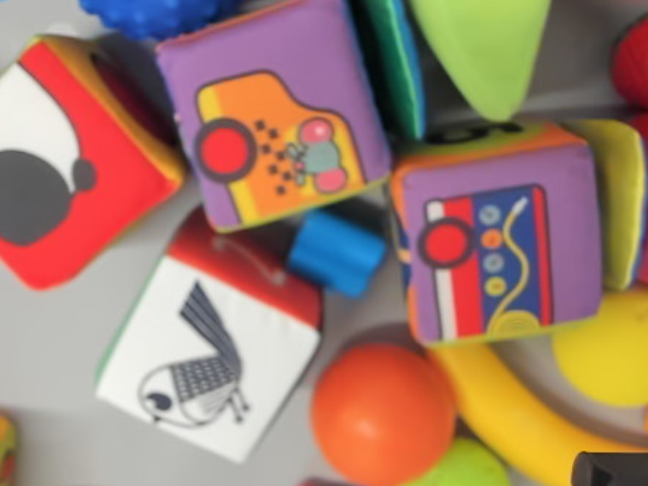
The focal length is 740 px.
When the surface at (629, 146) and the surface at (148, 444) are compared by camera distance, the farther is the surface at (148, 444).
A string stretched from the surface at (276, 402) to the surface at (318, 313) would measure 4.5 cm.
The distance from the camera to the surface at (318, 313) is 34.3 cm.
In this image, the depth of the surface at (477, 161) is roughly 30.8 cm.
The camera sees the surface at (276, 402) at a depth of 33.1 cm.
